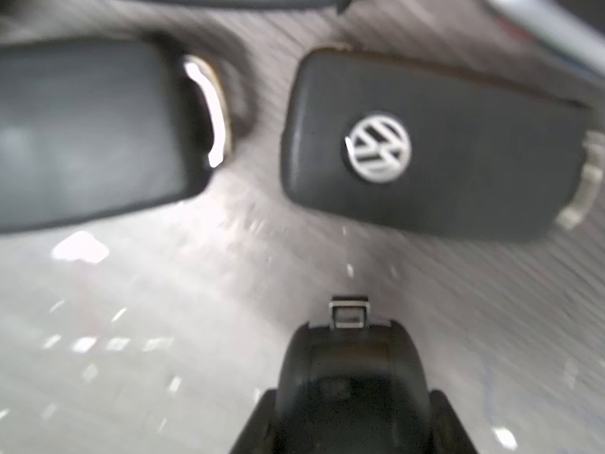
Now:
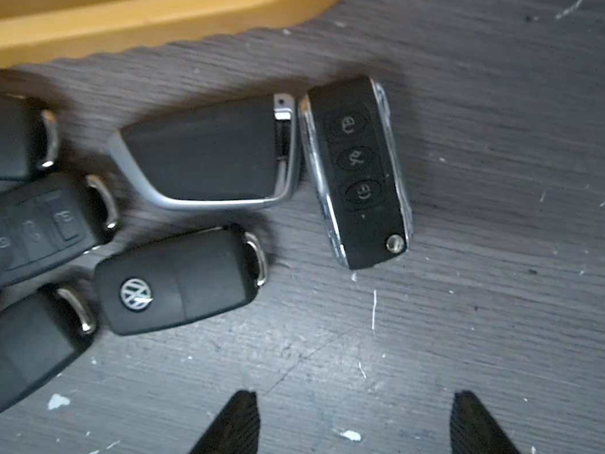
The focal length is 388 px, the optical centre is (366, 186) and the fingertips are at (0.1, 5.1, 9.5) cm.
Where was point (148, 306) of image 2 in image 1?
[392, 181]
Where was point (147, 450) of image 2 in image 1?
[213, 366]
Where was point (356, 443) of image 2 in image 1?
[507, 449]
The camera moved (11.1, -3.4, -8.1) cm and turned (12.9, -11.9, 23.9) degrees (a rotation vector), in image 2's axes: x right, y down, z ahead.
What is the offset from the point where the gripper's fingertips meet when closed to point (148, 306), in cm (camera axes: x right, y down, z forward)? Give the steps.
In image 1: (392, 181)
Lens distortion: small
Corrected for the turn = (392, 181) rotated by (-12.9, 11.9, -23.9) degrees = (489, 241)
Disparity in x = 489 - 148 = 341 px
Pixels from centre = 489 - 366 = 123 px
Depth = (focal length · move right - pixels from centre · move ahead) / disparity = (388 · 11.1 - 123 · (-8.1)) / 341 = (4306.8 - (-996.3)) / 341 = 5303.1 / 341 = 15.6 cm
Right of the camera ≈ -8.8 cm
Down from the camera ≈ 4.5 cm
From the fingertips = (right, down, depth) - fingertips = (-8.8, 4.5, 15.6) - (0.1, 5.1, 9.5) = (-8.9, -0.6, 6.1) cm
Would closing now pinch that exact spot? no
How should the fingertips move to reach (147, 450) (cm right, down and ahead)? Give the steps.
In image 1: (213, 366)
Lens distortion: small
Corrected for the turn = (213, 366) rotated by (-12.9, 11.9, -23.9) degrees = (395, 512)
Disparity in x = 395 - 147 = 248 px
Pixels from centre = 395 - 366 = 29 px
Depth = (focal length · move right - pixels from centre · move ahead) / disparity = (388 · 11.1 - 29 · (-8.1)) / 248 = (4306.8 - (-234.9)) / 248 = 4541.7 / 248 = 18.3 cm
Right of the camera ≈ -10.3 cm
Down from the camera ≈ 11.6 cm
From the fingertips = (right, down, depth) - fingertips = (-10.3, 11.6, 18.3) - (0.1, 5.1, 9.5) = (-10.4, 6.5, 8.8) cm
Would closing now pinch that exact spot? no
